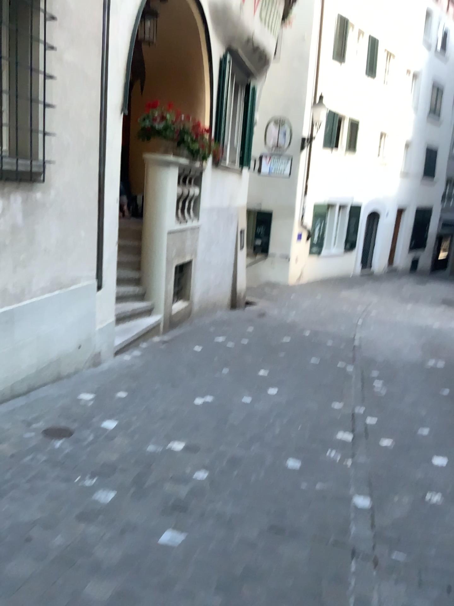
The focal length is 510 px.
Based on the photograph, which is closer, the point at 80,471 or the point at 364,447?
the point at 80,471

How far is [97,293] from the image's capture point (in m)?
4.62

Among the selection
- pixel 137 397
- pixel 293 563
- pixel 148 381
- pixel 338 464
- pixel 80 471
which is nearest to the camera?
pixel 293 563

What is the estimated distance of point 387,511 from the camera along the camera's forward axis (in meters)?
2.63

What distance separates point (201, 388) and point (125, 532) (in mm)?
2251

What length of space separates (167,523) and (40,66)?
3033 mm

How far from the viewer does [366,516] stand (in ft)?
8.39

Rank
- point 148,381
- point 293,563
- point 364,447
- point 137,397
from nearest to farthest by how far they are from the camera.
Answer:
point 293,563, point 364,447, point 137,397, point 148,381

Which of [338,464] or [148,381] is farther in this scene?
[148,381]

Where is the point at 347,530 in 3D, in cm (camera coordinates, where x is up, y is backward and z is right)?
(-111, -240, 58)

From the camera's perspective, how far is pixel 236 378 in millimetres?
4820

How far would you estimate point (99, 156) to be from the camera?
4.36 meters

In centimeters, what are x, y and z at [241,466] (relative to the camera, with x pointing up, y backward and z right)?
(-99, -295, 9)

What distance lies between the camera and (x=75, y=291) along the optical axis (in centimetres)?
423

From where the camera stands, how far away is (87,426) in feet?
10.6

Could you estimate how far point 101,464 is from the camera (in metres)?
2.73

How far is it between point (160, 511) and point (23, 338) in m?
1.79

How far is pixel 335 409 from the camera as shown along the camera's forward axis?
427 cm

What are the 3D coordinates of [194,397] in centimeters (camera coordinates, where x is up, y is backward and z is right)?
(-82, -410, -26)

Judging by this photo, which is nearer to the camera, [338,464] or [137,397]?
[338,464]

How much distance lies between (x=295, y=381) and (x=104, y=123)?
117 inches

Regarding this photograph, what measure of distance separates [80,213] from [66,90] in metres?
0.94

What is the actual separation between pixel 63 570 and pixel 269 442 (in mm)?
1750
